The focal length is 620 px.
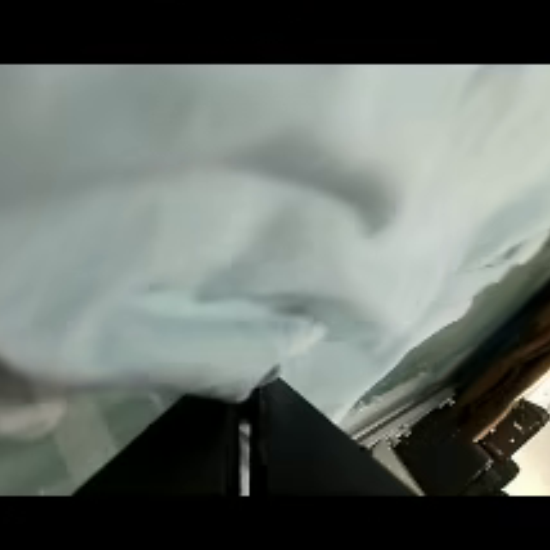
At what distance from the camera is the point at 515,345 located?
2.158ft

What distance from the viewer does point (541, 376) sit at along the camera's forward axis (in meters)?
0.638

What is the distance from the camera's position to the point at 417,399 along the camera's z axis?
0.575m

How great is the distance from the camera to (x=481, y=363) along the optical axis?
0.663m

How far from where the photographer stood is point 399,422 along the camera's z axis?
605mm

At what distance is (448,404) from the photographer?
67.7 centimetres

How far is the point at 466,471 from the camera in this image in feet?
2.148

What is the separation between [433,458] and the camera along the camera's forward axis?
669 mm

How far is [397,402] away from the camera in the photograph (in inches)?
20.11
